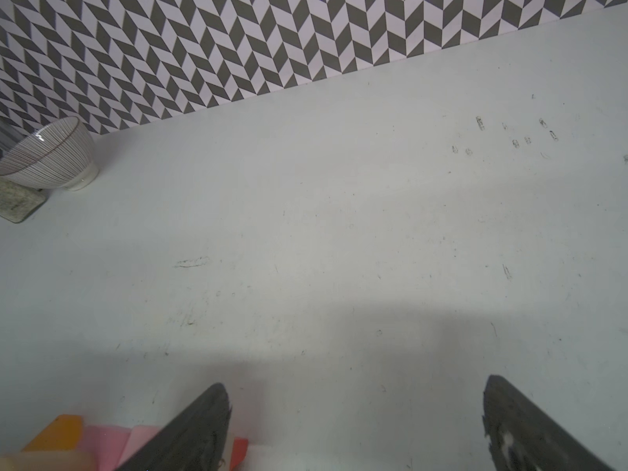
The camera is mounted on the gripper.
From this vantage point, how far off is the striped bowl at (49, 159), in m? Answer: Looks like 0.387m.
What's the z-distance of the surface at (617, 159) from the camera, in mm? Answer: 180mm or so.
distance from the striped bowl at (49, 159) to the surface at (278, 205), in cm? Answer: About 32.1cm apart.
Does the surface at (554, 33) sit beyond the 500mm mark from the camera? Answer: no
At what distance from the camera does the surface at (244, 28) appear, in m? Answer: 0.401m from the camera.
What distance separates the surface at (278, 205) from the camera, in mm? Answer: Close to 277mm.
